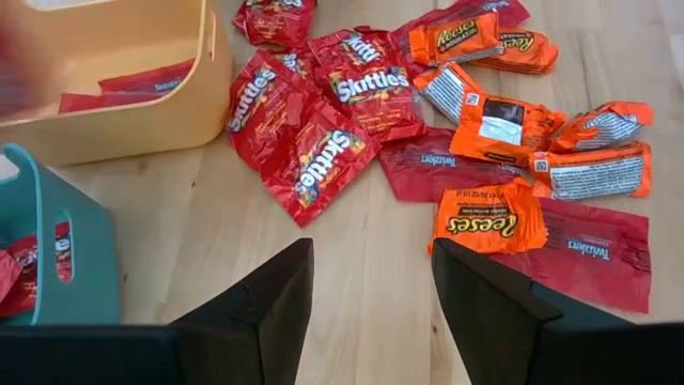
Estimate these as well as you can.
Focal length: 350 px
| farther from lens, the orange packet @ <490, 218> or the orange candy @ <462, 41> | the orange candy |
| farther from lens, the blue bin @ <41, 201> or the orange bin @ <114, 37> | the orange bin |
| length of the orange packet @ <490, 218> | 65 millimeters |
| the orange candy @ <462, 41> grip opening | 32 millimeters |
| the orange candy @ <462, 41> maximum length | 70 millimeters |
